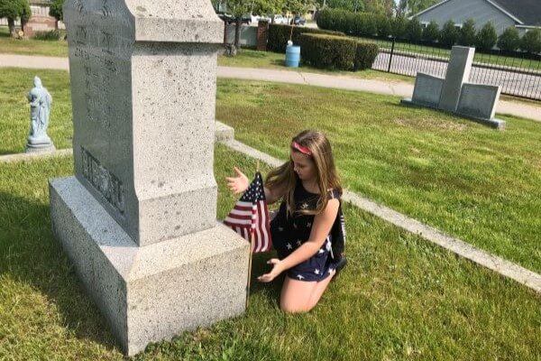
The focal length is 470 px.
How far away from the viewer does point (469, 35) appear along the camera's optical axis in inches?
1519

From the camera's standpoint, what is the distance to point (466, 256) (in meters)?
3.66

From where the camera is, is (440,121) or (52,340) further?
(440,121)

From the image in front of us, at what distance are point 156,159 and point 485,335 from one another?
2.19 metres

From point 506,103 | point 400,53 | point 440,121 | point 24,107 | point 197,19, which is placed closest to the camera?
point 197,19

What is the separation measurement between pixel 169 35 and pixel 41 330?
1739mm

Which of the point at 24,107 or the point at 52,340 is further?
the point at 24,107

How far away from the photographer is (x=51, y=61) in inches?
538

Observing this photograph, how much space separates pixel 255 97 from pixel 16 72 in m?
5.86

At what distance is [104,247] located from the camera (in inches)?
101

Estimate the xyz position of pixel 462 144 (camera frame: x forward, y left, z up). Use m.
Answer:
(7.69, -3.17, 0.59)

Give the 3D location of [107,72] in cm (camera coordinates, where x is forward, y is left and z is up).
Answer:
(256, 89, 59)

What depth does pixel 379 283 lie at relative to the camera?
3299 mm

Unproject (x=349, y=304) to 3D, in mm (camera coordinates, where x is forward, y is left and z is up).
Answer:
(2998, -508, -799)

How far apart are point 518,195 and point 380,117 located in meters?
4.40

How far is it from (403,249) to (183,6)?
2.55 metres

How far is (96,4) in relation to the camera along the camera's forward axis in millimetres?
2547

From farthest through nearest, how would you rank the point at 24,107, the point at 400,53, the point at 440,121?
the point at 400,53 > the point at 440,121 > the point at 24,107

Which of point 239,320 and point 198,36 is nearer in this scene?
point 198,36

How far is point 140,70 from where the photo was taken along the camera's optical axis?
7.41 feet

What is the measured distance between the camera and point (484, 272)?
3473mm

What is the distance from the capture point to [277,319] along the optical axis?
280cm

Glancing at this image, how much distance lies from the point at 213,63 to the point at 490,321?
7.55 feet
